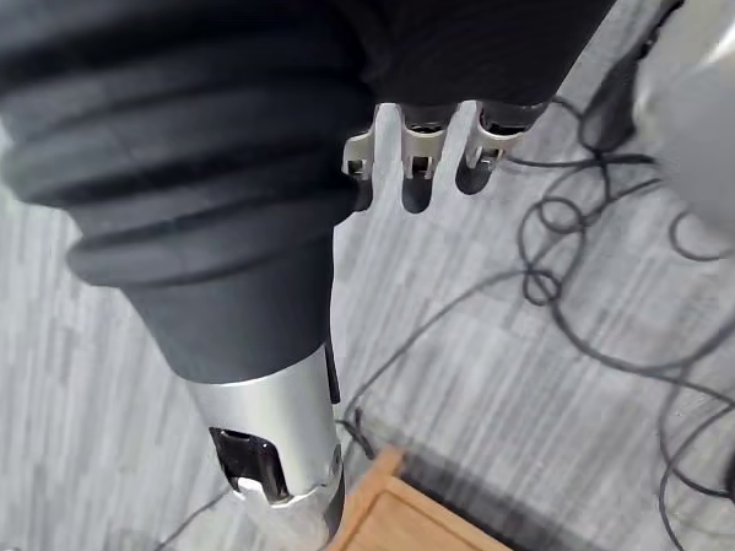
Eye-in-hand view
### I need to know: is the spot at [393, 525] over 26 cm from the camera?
Yes

